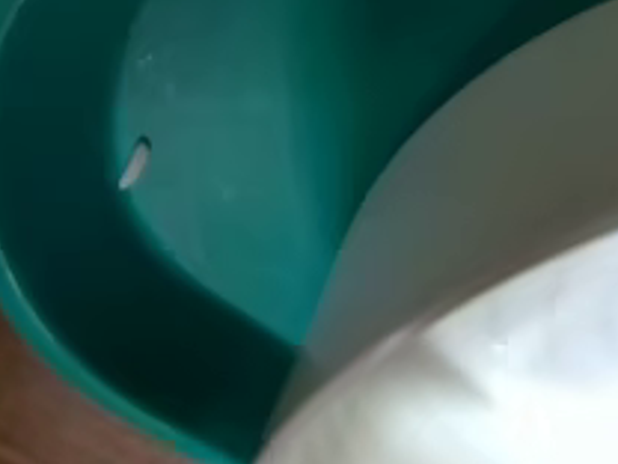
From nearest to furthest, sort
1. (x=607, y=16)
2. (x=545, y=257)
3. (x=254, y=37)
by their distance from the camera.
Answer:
(x=545, y=257) → (x=607, y=16) → (x=254, y=37)

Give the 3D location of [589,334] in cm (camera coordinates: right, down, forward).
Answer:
(3.5, 1.3, 13.0)

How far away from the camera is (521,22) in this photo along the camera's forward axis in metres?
0.106

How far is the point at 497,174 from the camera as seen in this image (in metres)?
0.074

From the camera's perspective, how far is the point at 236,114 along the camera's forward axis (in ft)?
0.370

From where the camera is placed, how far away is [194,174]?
118 mm

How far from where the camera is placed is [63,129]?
0.107m

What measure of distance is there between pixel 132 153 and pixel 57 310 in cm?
2.1

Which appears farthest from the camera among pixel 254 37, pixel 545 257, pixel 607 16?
pixel 254 37

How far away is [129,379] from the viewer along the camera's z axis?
12.2 centimetres

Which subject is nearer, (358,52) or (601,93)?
(601,93)

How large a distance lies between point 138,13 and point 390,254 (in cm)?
4.3

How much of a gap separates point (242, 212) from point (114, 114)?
2.1 centimetres

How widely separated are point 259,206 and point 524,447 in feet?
0.174

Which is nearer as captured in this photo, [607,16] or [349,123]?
[607,16]

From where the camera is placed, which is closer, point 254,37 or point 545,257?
point 545,257

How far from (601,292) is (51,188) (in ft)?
0.226

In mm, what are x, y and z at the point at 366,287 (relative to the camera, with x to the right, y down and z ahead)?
(4, 4, 78)

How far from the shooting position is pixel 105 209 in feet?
0.386

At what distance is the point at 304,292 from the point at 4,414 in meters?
0.060

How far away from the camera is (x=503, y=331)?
0.130 meters

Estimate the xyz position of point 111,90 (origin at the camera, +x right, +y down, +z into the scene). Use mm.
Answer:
(-23, -16, 108)

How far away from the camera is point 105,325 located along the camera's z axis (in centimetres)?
12.0
